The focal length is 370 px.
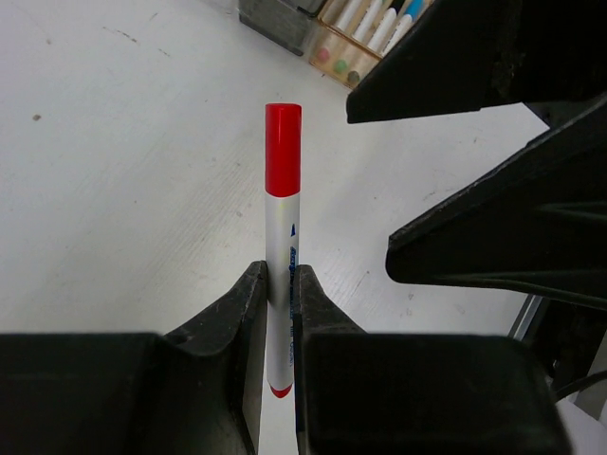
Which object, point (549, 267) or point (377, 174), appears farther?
point (377, 174)

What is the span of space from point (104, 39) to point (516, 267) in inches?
15.56

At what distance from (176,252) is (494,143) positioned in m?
0.346

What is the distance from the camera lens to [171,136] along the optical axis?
0.343 metres

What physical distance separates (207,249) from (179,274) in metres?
0.032

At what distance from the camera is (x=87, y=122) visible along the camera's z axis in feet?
1.091

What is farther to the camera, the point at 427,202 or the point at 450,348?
the point at 427,202

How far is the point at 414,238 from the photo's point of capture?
0.286 feet

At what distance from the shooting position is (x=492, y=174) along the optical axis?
79 mm

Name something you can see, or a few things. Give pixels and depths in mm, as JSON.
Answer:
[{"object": "red-capped marker", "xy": [283, 213], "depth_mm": 133}, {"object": "organiser", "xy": [275, 17], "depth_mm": 335}]

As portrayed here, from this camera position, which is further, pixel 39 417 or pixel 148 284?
pixel 148 284

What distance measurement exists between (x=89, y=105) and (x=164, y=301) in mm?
191

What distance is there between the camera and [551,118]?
0.146 m

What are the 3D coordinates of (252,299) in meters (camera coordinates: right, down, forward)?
(-0.012, 0.019, 0.104)

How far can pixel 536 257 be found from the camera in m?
0.084

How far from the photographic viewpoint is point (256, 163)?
0.353 m

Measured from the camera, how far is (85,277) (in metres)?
0.315

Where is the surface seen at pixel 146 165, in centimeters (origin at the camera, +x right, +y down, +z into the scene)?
(-13.6, -5.9, 33.6)
